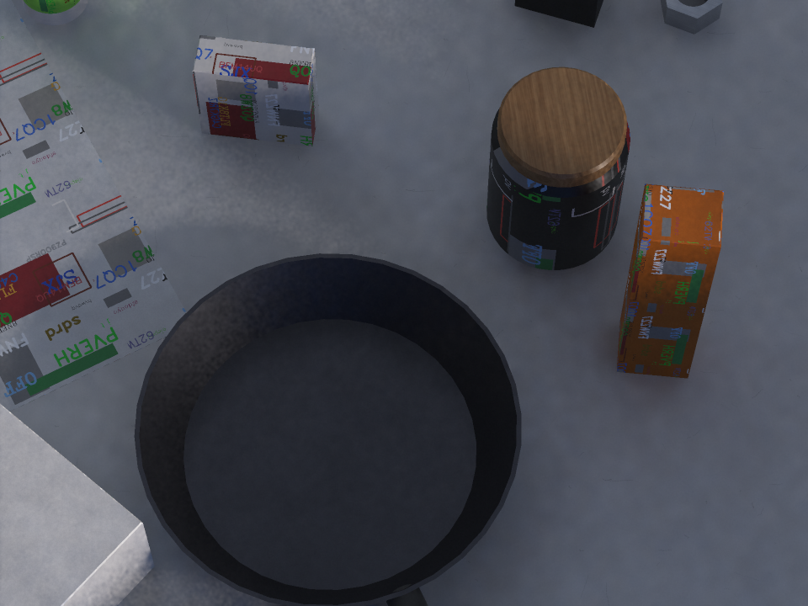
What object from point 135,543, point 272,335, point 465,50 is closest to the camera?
point 135,543

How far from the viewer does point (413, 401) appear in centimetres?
155.1

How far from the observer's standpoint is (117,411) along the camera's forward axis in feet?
5.092

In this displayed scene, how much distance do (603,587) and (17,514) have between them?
1.189 feet

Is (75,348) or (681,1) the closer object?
(75,348)

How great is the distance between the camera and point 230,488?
60.02 inches

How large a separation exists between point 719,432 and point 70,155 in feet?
1.551

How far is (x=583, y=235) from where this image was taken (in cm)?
155.3

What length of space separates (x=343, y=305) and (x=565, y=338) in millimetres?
146

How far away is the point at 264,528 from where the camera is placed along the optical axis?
4.963 ft

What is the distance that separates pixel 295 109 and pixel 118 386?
216 millimetres

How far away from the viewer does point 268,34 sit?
1.678 m

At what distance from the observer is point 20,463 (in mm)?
1453

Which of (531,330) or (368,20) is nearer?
(531,330)

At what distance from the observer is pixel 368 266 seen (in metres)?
1.551

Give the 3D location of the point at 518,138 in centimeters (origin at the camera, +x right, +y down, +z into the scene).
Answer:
(7.1, -10.2, 149.7)

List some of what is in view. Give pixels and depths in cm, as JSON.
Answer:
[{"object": "pan", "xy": [328, 432], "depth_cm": 154.1}, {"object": "box", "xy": [669, 279], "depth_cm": 144.0}]

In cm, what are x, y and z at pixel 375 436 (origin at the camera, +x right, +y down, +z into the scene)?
(-1.8, 8.5, 154.0)
